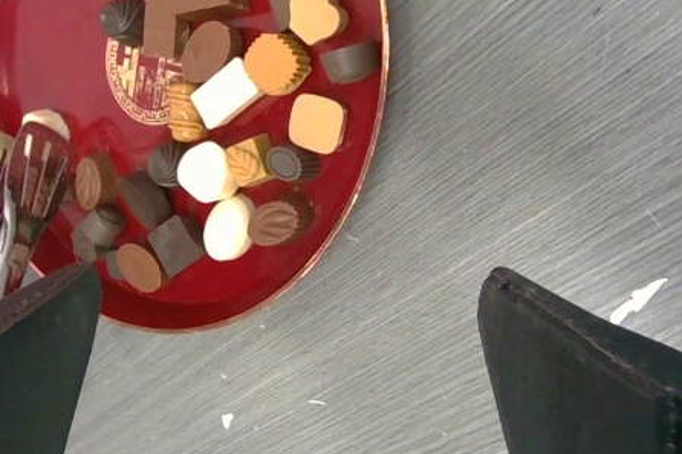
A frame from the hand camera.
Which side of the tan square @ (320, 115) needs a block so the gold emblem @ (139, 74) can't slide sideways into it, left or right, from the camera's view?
left
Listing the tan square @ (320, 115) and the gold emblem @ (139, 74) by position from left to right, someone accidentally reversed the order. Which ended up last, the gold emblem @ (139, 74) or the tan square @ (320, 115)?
the gold emblem
